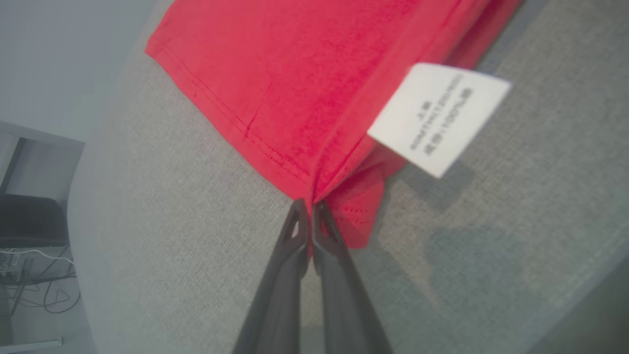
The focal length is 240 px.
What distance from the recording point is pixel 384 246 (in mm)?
126

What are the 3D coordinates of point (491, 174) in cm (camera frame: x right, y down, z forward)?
(8.4, 0.2, 11.3)

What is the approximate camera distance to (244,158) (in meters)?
0.16

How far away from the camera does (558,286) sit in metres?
0.10

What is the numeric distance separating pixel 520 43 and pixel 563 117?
0.133ft

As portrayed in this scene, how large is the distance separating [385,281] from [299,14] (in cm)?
16.5

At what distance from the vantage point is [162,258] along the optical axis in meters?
0.20

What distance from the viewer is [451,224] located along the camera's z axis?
4.59 inches

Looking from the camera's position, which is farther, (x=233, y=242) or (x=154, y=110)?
(x=154, y=110)

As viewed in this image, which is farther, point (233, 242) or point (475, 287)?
point (233, 242)

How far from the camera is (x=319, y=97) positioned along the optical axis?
137 mm

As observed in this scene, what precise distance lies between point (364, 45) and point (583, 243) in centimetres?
13.9

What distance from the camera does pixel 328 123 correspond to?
131 mm

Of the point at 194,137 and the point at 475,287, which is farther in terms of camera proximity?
the point at 194,137

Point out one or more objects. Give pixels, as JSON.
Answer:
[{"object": "white care label", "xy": [437, 118]}]

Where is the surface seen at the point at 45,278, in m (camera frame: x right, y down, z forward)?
(-1.166, 0.472, 0.983)

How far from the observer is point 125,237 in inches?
8.93

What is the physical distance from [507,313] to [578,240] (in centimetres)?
4.6
